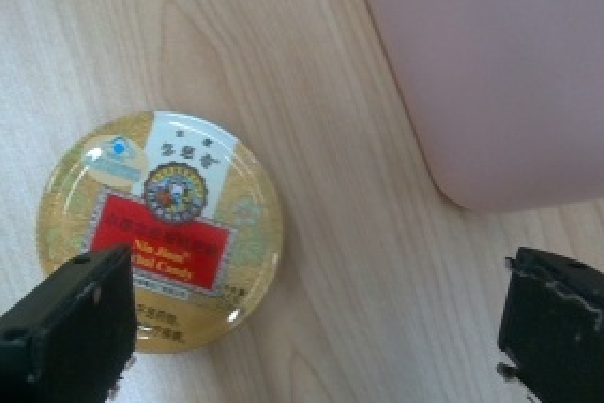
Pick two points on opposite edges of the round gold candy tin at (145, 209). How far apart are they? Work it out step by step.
Physical size ≈ 6.8 cm
Edge pixels: (72, 149), (257, 301)
Size in pixels = √((257 - 72)² + (301 - 149)²) = 239 px
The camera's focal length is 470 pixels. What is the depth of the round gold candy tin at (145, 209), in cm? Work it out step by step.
Distance = focal length · physical size / size in pixels = 470 · 6.8 / 239 = 13.4 cm
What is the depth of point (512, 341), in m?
0.092
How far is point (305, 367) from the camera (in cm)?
15.9
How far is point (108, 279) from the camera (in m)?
0.084
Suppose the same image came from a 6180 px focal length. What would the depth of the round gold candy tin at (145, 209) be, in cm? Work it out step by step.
Distance = focal length · physical size / size in pixels = 6180 · 6.8 / 239 = 175.8 cm
